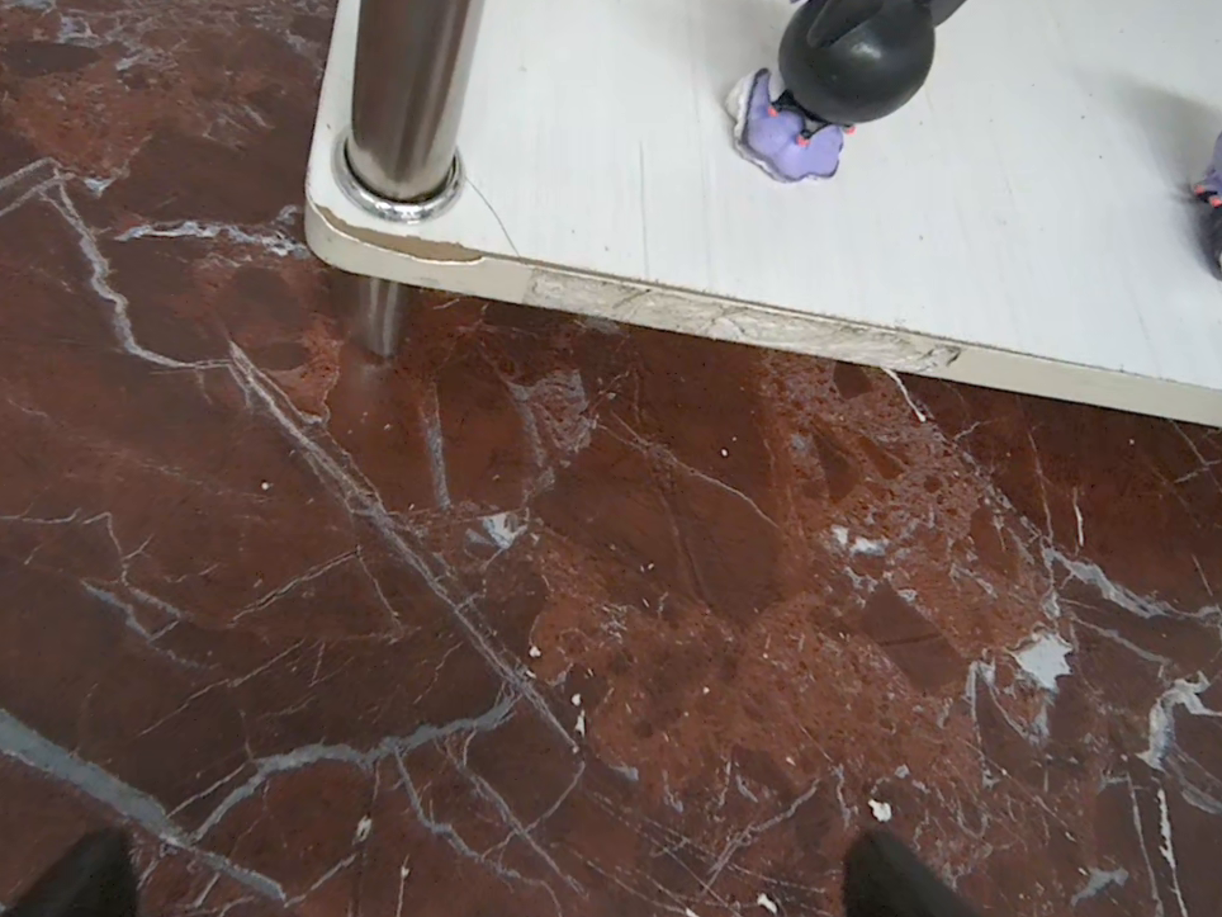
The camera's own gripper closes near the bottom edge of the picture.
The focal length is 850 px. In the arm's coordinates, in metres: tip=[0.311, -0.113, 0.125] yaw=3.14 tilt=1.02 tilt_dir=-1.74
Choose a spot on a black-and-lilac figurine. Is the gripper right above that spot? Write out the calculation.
Black-and-lilac figurine: at (855, 51)
Spot straight below the gripper: (369, 905)
Offset right in the image: about 0.088 m
Offset up in the image: about 0.160 m
Image right, in the arm's axes = (cos(yaw), sin(yaw)) = (cos(3.14), sin(3.14)) = (-1.000, 0.002)
Image up, in the arm's axes = (-sin(yaw), cos(yaw)) = (-0.002, -1.000)
Move = offset right * image right + offset up * image up = 0.088 * (-1.000, 0.002) + 0.160 * (-0.002, -1.000) = (-0.088, -0.160) m
Target = tip + move = (0.311, -0.113) + (-0.088, -0.160) = (0.223, -0.273) m
Distance to move = sqrt((-0.088)^2 + (-0.160)^2) = 0.183 m
Lined up (within 0.02 m)? 0.183 >= 0.02, so no
